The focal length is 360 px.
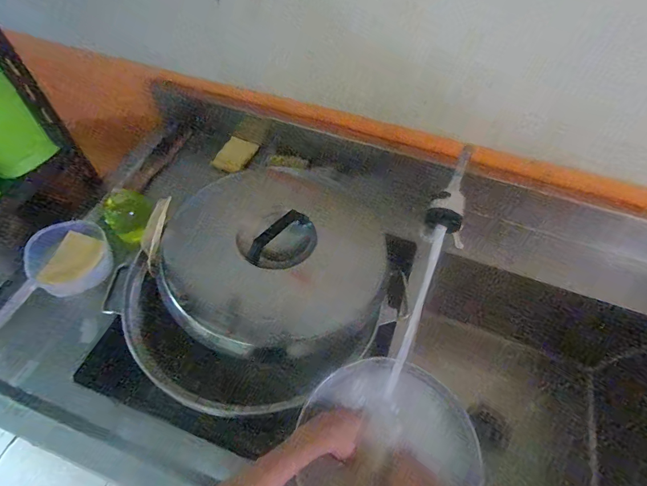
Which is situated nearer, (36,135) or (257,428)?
(257,428)

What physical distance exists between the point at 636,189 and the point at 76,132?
127.4cm

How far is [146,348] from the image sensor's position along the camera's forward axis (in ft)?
2.02

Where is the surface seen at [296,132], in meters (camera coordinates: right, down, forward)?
(-0.062, -0.249, 0.820)

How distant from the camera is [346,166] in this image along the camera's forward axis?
0.85 meters

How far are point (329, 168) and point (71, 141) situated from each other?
0.57 meters

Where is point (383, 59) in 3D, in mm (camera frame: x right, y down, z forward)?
(122, -372, 736)

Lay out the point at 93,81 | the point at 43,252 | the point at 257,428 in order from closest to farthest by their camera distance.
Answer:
the point at 257,428
the point at 43,252
the point at 93,81

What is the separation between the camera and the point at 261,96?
31.03 inches

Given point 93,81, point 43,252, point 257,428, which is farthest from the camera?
point 93,81

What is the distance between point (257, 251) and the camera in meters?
0.66

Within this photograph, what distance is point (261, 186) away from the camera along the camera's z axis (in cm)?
82.1

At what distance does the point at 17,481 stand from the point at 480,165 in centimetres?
175.3

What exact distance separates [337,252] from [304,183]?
7.17 inches

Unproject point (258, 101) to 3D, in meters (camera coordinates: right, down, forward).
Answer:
(-0.143, -0.310, 0.797)

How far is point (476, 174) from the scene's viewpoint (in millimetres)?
799

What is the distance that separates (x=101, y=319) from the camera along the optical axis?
669 millimetres

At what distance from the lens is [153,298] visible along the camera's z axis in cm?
65.1

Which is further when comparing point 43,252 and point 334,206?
point 334,206

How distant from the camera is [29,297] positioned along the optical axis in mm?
667

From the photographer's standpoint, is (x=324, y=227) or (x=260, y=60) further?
(x=324, y=227)

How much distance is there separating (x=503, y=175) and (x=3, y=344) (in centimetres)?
100.7

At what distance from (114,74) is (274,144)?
0.37 m
